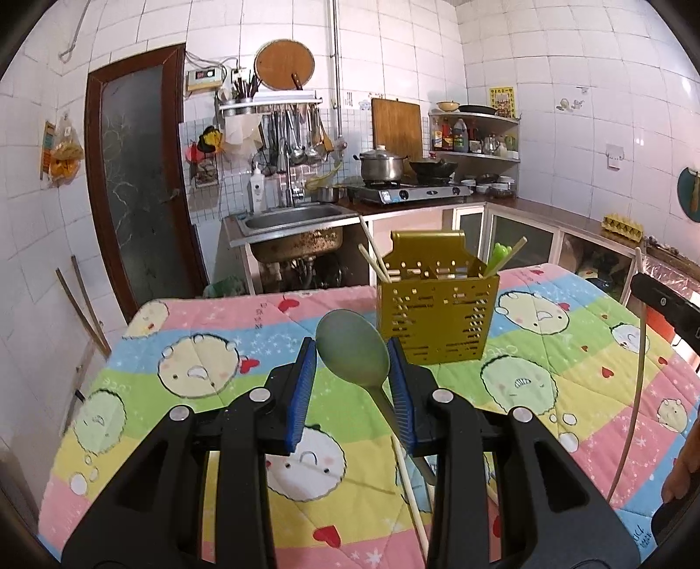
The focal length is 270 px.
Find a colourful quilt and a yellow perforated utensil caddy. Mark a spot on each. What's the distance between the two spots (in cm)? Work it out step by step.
Colourful quilt: at (183, 394), depth ≈ 29.0 cm
Yellow perforated utensil caddy: at (439, 315), depth ≈ 31.8 cm
Difference in the image plane ≈ 35.1 cm
Depth difference = 31.8 − 29.0 = 2.8 cm
Distance = √(difference in the image plane² + depth difference²) = √(35.1² + 2.8²) = 35.2 cm
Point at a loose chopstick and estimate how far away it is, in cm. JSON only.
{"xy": [409, 486], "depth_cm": 19.5}
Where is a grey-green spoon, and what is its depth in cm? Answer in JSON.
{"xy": [352, 352], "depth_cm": 11.2}
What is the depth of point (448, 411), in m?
0.066
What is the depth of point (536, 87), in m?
1.297
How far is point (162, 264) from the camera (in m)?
1.340
